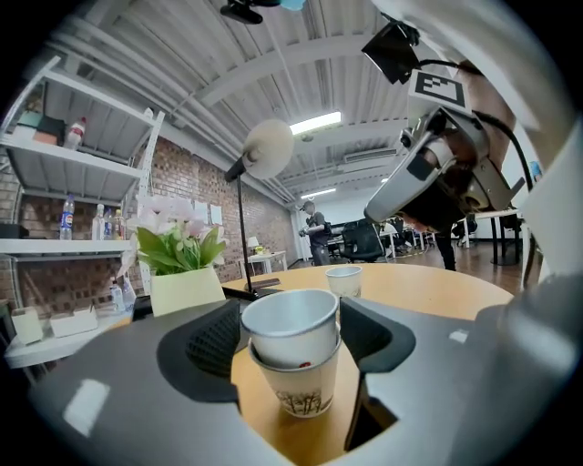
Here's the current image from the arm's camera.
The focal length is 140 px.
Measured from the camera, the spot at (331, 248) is 15.8 feet away.
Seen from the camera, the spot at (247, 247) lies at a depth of 8.3 feet.
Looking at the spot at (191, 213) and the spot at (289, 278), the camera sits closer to the spot at (191, 213).
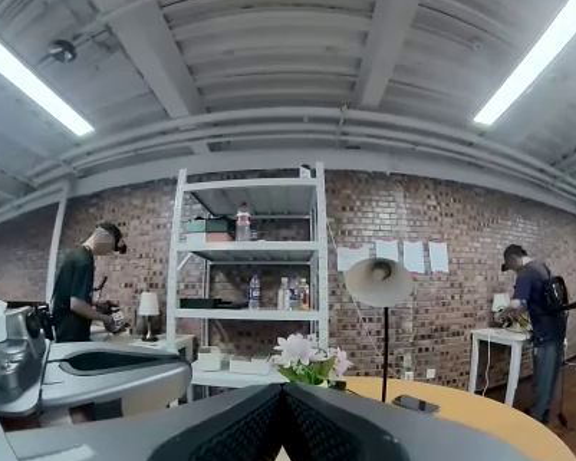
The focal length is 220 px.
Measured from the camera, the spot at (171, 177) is 7.2 feet away.
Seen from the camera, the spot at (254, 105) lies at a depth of 7.0 feet.
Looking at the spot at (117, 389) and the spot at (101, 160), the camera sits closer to the spot at (117, 389).
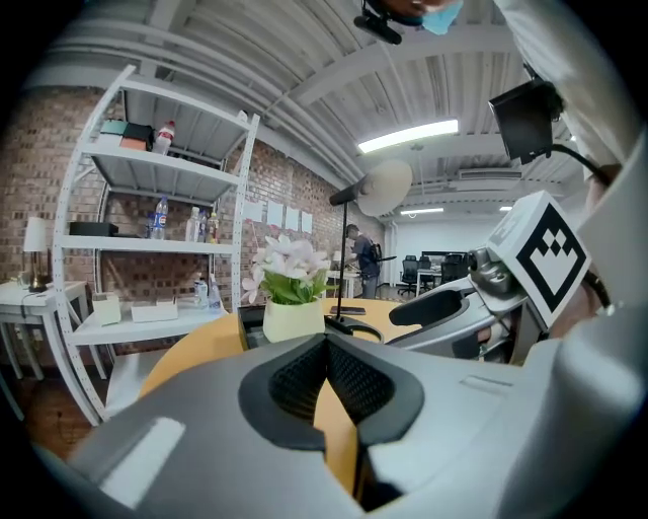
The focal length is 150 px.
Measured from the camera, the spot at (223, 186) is 2.7 feet away.
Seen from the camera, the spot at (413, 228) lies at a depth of 15.3 feet.
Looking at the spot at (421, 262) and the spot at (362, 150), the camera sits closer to the spot at (362, 150).
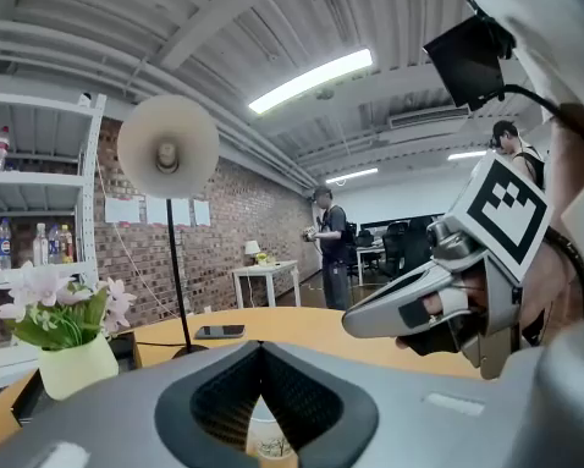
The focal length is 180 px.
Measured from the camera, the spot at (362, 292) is 10.4 feet away.
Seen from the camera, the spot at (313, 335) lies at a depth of 1.5 feet.
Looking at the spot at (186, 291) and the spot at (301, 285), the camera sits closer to the spot at (186, 291).
